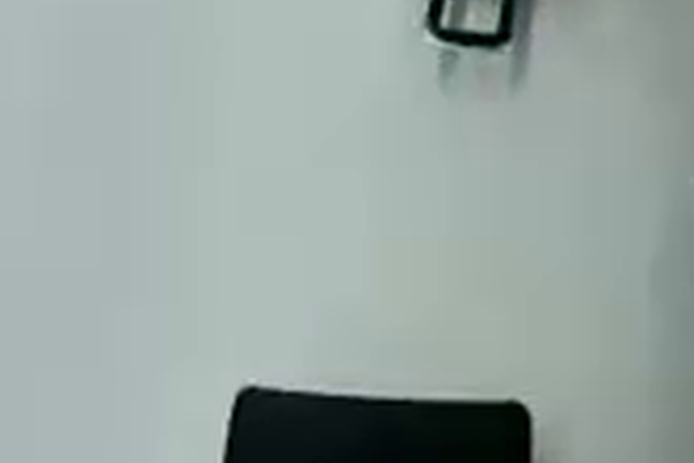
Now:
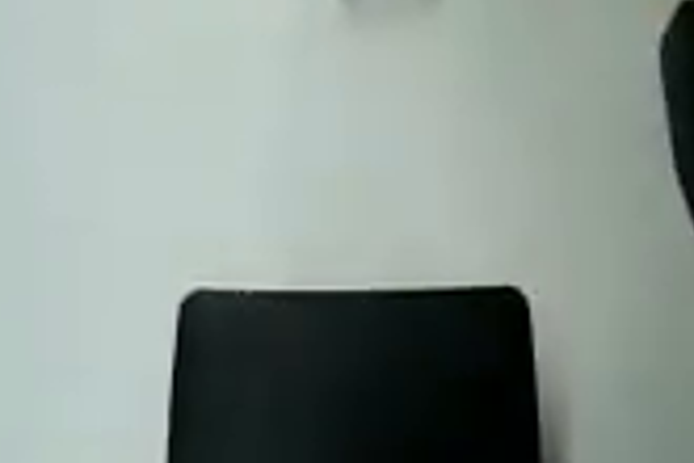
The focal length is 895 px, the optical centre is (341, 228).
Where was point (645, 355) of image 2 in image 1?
[662, 455]
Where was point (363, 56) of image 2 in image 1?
[435, 150]
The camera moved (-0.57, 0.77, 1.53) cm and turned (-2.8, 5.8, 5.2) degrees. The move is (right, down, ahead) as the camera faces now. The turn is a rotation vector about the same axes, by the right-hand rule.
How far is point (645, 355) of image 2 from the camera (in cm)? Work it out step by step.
Match in image 1: (662, 455)
Lens distortion: too large to triangulate
Depth by eye ≈ 15.0 cm
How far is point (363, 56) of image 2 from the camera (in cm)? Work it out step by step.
Match in image 1: (435, 150)
Lens distortion: small
Without the rotation = (435, 150) rotated by (2.8, -5.8, -5.2) degrees = (335, 102)
Shift in y = 102 - 56 = 46 px
Pixels from centre = 102 - 228 = -126 px
Depth = (focal length * move down - pixels from centre * move ahead) / shift = (895 * 0.77 - (-126) * 1.53) / 46 = (689.15 - (-192.78)) / 46 = 881.93 / 46 = 19.2 cm
